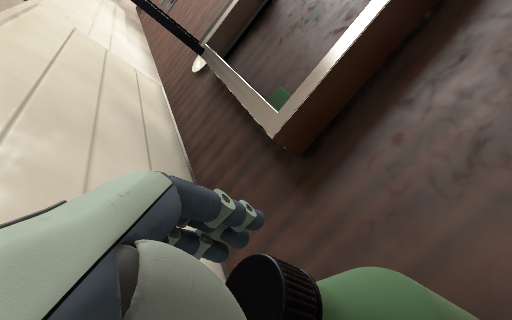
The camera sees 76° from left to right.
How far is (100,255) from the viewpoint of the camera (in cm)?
6.9

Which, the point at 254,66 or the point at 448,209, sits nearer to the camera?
the point at 448,209

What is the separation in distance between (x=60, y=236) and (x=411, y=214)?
30.8cm

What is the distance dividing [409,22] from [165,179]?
0.397 metres

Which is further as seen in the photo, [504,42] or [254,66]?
[254,66]

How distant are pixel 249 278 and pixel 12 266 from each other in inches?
3.21

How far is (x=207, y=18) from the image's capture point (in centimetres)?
113.8

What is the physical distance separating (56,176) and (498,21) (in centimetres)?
50.5

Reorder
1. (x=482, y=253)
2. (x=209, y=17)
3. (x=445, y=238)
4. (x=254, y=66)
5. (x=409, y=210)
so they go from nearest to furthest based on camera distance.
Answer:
(x=482, y=253)
(x=445, y=238)
(x=409, y=210)
(x=254, y=66)
(x=209, y=17)

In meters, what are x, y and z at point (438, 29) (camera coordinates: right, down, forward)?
(0.216, -0.154, 0.391)

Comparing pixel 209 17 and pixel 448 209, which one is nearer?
pixel 448 209

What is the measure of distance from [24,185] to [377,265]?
35.5cm

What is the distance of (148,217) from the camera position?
3.64 inches

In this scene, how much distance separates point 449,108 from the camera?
0.333m

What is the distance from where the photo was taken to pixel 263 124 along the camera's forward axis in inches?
17.43

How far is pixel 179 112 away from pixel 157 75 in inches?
41.56

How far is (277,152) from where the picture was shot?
50.2 centimetres

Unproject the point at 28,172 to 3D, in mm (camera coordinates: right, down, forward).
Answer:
(-242, 13, 352)

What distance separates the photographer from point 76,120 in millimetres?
520

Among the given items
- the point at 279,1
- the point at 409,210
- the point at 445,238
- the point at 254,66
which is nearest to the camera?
the point at 445,238

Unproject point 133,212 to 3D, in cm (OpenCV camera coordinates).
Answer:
(-3.3, 1.4, 8.8)

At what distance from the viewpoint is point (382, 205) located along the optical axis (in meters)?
0.336

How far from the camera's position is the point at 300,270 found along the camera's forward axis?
0.128 metres
